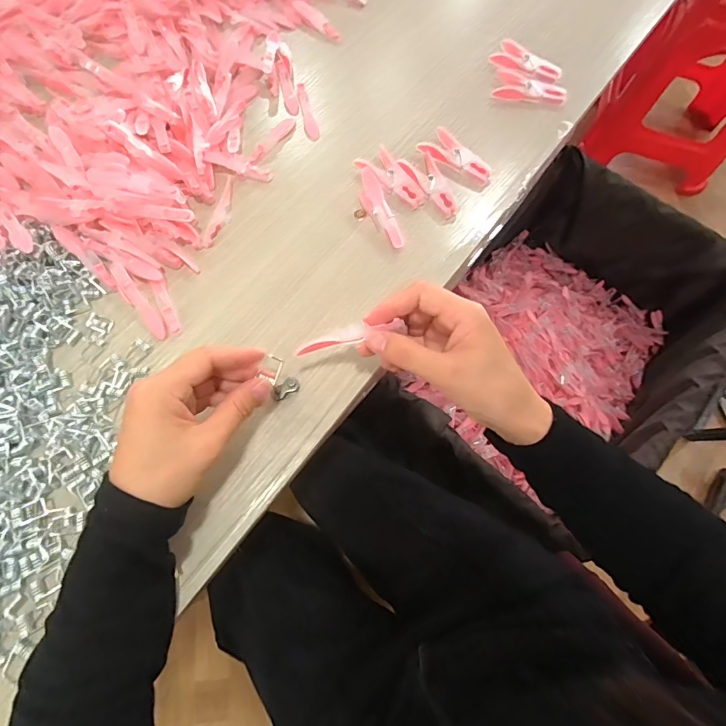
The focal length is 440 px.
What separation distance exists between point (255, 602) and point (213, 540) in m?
0.252

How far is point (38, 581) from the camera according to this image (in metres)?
0.293

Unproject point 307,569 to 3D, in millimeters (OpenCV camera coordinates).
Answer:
(-76, 278, 596)

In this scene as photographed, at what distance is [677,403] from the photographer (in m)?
0.722

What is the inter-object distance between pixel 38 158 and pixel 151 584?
390 mm

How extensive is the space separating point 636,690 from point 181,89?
1.893ft

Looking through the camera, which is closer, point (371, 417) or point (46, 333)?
point (46, 333)

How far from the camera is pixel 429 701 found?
0.374 meters

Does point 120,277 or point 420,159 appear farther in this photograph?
point 420,159

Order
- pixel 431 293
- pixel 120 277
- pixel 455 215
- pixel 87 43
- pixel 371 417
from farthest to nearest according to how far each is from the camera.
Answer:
pixel 371 417
pixel 87 43
pixel 455 215
pixel 120 277
pixel 431 293

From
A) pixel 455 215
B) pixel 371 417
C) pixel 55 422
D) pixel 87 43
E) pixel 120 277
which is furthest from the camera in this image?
pixel 371 417

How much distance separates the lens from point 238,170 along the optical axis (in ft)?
1.373

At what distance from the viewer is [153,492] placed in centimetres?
24.3

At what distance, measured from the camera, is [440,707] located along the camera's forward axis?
0.366 meters

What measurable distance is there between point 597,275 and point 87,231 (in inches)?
40.92

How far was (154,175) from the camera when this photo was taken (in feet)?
1.257

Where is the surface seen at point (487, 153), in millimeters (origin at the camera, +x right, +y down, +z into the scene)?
(129, -219, 456)

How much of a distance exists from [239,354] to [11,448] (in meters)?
0.195

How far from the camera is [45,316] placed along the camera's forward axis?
1.166 feet

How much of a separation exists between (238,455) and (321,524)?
0.314m

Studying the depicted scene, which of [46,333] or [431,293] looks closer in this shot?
[431,293]

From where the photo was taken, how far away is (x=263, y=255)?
0.400m

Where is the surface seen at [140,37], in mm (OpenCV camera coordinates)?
(-243, -356, 453)
